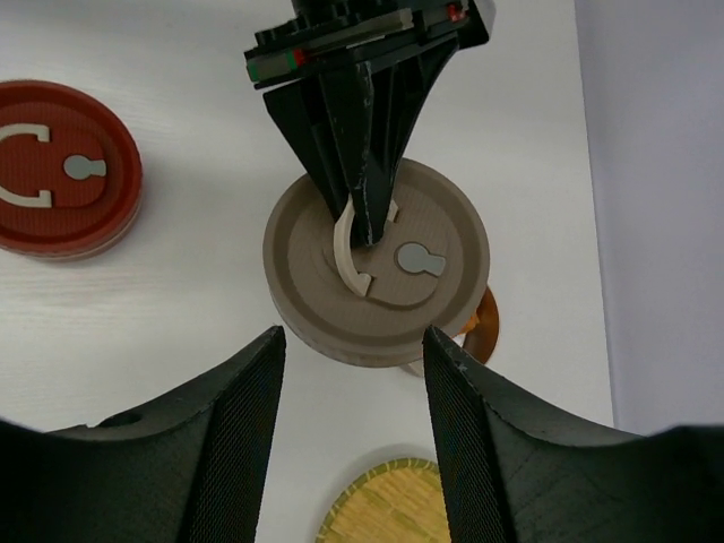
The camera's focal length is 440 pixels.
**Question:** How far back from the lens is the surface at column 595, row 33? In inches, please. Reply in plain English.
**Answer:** The camera is separated from the surface at column 595, row 33 by 24 inches.

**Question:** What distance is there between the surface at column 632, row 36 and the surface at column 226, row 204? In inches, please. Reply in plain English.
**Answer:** The surface at column 226, row 204 lies at a distance from the surface at column 632, row 36 of about 22 inches.

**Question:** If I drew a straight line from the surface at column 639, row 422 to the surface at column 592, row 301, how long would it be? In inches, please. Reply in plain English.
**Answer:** A straight line from the surface at column 639, row 422 to the surface at column 592, row 301 would be 6 inches long.

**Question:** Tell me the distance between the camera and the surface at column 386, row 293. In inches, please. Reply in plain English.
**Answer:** The depth of the surface at column 386, row 293 is 8 inches.

